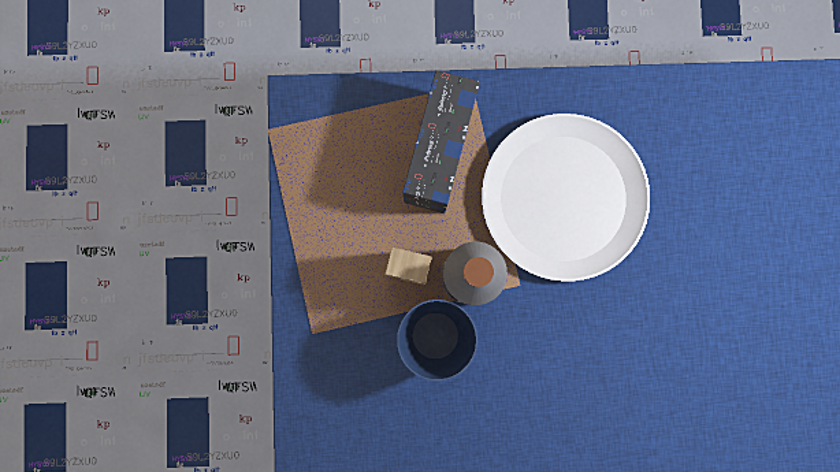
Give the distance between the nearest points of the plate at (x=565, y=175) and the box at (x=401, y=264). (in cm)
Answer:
About 7.7 cm
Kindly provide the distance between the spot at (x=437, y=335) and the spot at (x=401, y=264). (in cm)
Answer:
About 13.7 cm
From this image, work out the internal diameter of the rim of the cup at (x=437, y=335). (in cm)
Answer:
About 8.2 cm
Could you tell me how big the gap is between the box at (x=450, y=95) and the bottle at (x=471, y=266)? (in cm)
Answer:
About 4.6 cm
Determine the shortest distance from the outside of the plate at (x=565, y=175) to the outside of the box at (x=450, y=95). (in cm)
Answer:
About 3.4 cm
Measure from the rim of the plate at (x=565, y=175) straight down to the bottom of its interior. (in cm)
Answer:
About 1.9 cm
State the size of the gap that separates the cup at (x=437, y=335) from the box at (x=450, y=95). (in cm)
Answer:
About 10.2 cm
